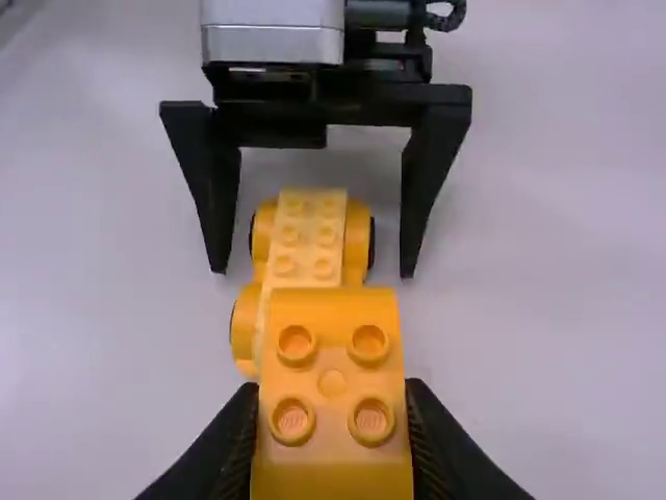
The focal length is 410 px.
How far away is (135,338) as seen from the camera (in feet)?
0.647

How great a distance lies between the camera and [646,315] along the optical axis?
201 mm

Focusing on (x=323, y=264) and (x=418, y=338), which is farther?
(x=418, y=338)

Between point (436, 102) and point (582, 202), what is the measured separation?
129 mm

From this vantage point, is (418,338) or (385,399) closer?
(385,399)

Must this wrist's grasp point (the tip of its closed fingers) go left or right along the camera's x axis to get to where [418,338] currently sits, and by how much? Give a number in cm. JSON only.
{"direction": "right", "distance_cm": 4.0}

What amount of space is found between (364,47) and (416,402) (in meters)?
0.150

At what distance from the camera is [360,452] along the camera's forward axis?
0.266 feet

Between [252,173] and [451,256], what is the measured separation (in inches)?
5.06

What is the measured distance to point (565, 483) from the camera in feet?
0.536

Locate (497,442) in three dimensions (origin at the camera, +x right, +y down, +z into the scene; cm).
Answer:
(6.9, 7.9, 17.2)

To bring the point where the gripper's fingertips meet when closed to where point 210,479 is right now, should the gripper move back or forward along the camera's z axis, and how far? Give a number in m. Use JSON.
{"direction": "back", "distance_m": 0.039}

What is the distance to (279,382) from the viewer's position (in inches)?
3.46

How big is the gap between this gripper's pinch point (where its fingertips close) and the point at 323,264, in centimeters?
8.3

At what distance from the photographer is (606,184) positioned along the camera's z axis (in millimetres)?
245

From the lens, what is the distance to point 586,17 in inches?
13.45

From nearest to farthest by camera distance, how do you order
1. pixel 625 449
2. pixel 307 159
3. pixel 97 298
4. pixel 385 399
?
pixel 385 399 → pixel 625 449 → pixel 97 298 → pixel 307 159

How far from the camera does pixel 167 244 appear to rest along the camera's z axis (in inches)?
8.87

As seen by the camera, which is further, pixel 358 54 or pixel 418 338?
pixel 418 338

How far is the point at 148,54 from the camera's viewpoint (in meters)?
0.319

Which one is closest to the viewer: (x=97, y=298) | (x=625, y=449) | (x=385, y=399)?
(x=385, y=399)

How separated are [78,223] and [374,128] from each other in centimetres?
19.0

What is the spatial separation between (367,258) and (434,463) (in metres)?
0.130

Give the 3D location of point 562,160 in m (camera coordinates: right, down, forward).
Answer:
(0.144, -0.059, 0.256)

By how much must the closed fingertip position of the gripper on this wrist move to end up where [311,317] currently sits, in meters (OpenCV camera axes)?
(-0.006, -0.020, 0.002)

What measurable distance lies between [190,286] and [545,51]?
31.6 cm

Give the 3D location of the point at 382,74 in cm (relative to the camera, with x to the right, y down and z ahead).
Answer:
(2.0, -7.6, 17.2)
